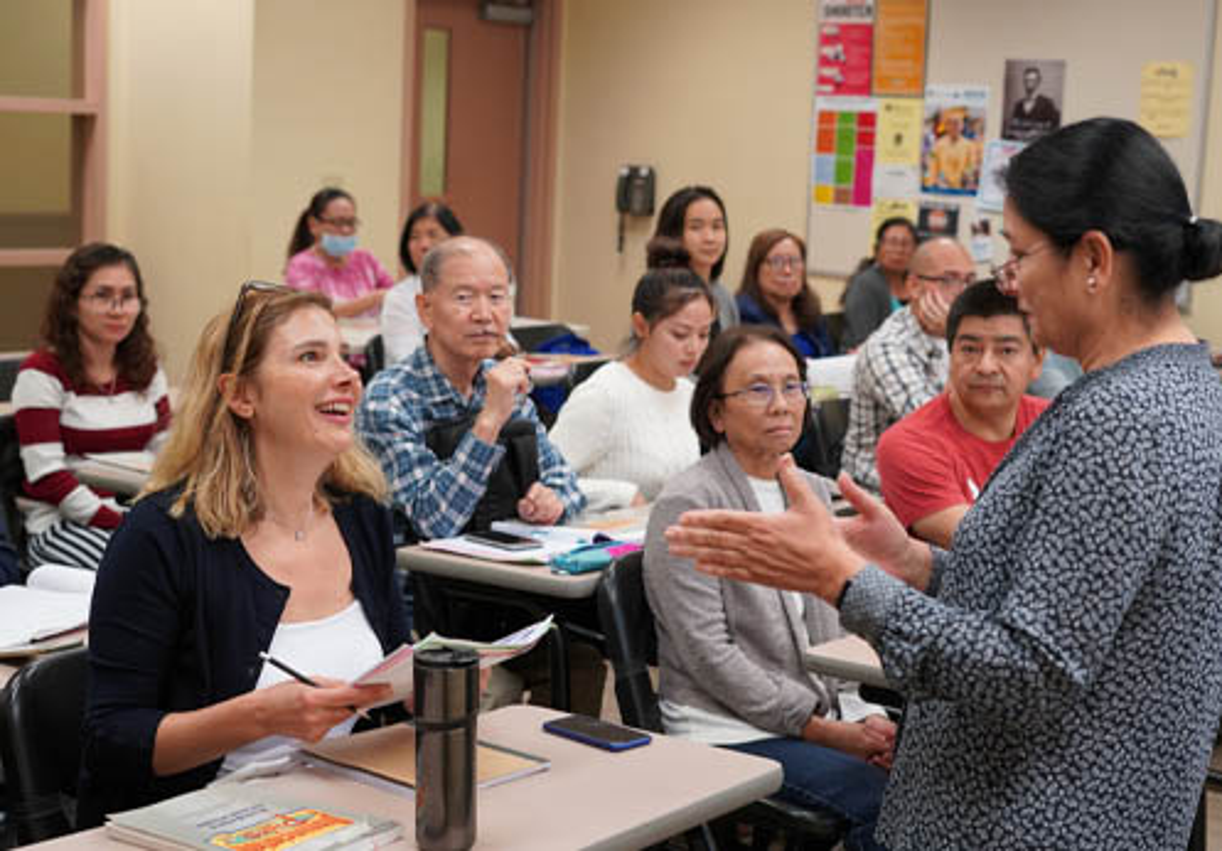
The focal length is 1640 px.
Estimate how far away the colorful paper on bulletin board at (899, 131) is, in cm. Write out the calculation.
Edge pixels: (899, 97), (899, 164)
True size ≈ 33.3 cm
Size in the image = 164 − 97 = 67 px
Depth = focal length × true size ÷ size in the image = 1640 × 33.3 ÷ 67 = 815.1 cm
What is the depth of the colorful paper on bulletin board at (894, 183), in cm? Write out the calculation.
Edge pixels: (874, 183), (919, 183)
True size ≈ 22.9 cm
Size in the image = 919 − 874 = 45 px
Depth = focal length × true size ÷ size in the image = 1640 × 22.9 ÷ 45 = 834.6 cm
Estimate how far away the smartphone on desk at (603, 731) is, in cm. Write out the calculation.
Edge pixels: (550, 719), (644, 746)
True size ≈ 13.4 cm
Size in the image = √((644 − 550)² + (746 − 719)²) = 98 px
Depth = focal length × true size ÷ size in the image = 1640 × 13.4 ÷ 98 = 224.2 cm
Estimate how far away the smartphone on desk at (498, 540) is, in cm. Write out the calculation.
Edge pixels: (466, 532), (536, 548)
True size ≈ 15.8 cm
Size in the image = √((536 − 466)² + (548 − 532)²) = 72 px
Depth = focal length × true size ÷ size in the image = 1640 × 15.8 ÷ 72 = 359.9 cm
